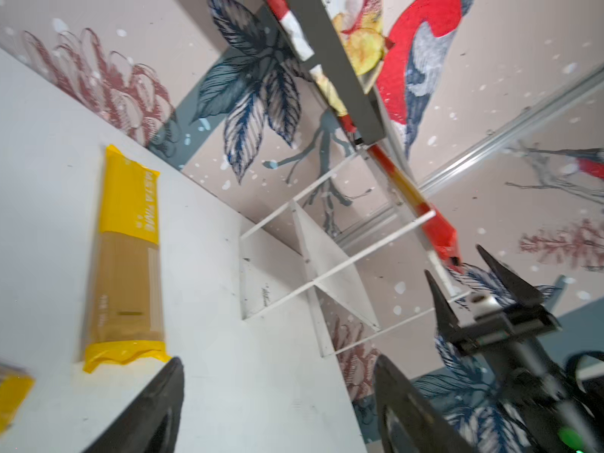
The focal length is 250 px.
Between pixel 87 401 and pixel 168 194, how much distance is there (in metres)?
0.330

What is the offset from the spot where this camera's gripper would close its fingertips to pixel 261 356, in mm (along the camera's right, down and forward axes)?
(-66, 172, 368)

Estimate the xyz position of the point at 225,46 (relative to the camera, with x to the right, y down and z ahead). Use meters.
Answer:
(-0.141, -0.309, 0.447)

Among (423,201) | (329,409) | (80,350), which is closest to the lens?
(80,350)

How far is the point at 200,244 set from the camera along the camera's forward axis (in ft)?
1.556

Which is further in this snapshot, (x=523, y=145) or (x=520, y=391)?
(x=523, y=145)

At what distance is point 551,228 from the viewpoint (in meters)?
0.650

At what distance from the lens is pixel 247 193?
2.269 ft

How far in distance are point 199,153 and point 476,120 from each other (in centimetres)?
74.4

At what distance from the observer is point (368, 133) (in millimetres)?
468

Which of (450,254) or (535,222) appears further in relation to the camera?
(535,222)

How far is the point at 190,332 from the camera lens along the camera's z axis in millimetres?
357

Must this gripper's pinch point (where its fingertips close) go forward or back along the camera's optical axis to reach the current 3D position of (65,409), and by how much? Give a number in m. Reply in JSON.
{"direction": "forward", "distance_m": 0.112}

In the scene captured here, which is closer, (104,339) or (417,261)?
(104,339)

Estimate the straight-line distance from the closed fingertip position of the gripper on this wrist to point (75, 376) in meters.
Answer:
0.256

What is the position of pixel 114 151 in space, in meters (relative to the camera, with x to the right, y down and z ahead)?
(-0.294, -0.110, 0.369)

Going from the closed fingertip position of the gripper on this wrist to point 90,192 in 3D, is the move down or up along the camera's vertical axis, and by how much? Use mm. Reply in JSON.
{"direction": "up", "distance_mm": 94}

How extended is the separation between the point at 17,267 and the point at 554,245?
0.938 m

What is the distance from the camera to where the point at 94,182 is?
34.0cm

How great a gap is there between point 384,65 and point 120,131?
0.568 m

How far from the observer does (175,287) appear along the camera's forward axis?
374 millimetres

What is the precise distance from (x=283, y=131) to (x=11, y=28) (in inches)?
18.81

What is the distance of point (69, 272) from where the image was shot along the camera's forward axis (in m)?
0.259

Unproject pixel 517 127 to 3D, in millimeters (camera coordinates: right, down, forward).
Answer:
(597, -259, 770)

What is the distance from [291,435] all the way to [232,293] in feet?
0.788

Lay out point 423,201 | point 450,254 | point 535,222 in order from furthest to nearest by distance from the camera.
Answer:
1. point 535,222
2. point 423,201
3. point 450,254

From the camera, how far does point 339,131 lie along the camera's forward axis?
65.1 cm
